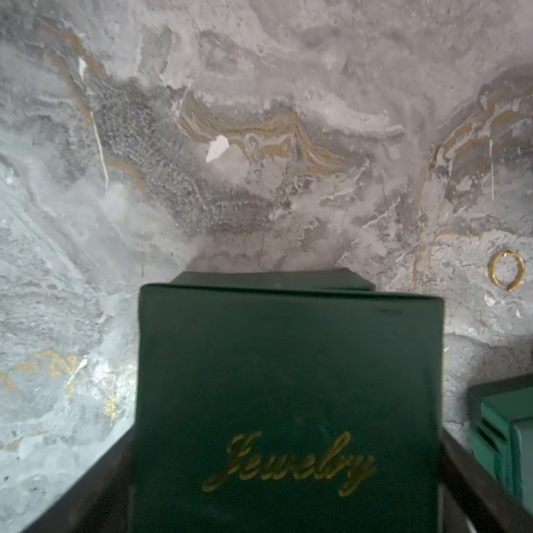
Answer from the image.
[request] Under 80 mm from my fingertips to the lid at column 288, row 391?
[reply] yes
